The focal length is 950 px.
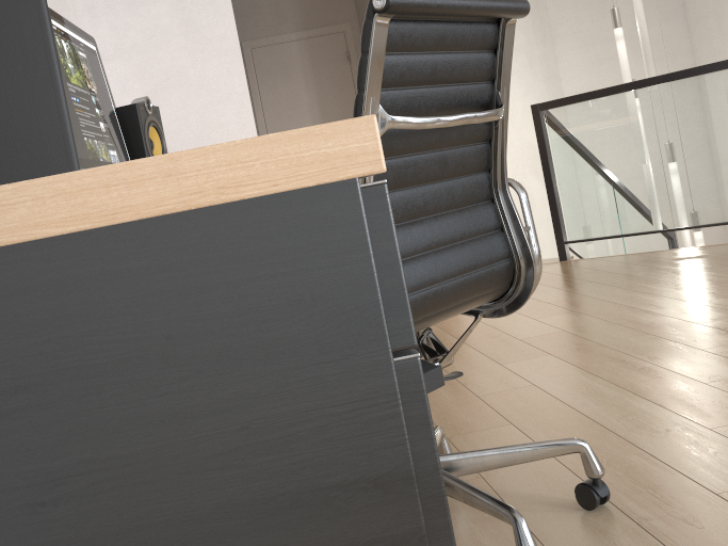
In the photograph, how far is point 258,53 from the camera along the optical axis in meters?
8.10

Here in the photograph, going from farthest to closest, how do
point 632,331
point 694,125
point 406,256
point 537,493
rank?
point 694,125
point 632,331
point 537,493
point 406,256

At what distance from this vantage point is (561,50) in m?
8.44

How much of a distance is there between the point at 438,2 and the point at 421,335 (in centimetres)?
75

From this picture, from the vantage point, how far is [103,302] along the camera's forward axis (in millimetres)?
647

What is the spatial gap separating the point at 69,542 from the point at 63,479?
0.15 ft

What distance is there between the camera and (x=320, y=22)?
814 centimetres

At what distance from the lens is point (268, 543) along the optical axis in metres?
0.67

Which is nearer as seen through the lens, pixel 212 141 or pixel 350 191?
pixel 350 191

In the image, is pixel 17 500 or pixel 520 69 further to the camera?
pixel 520 69

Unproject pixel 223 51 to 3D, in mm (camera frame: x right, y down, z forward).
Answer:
(-542, -854, 3585)

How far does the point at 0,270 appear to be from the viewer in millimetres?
637

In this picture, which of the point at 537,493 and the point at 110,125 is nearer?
the point at 537,493

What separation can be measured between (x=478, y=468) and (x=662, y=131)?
13.7ft

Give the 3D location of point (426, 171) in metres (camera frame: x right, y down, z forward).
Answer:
(0.11, -0.18, 1.68)

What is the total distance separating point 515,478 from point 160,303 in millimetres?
1637

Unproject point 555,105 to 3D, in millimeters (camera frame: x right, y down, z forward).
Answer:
(1180, -1038, 5892)

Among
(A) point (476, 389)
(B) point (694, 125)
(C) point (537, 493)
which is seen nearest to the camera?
(C) point (537, 493)

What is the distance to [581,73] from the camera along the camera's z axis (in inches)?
334

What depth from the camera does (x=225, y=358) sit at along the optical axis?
66cm

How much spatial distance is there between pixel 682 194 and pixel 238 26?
4.19 meters

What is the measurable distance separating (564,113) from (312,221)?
547cm

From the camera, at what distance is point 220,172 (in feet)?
2.13
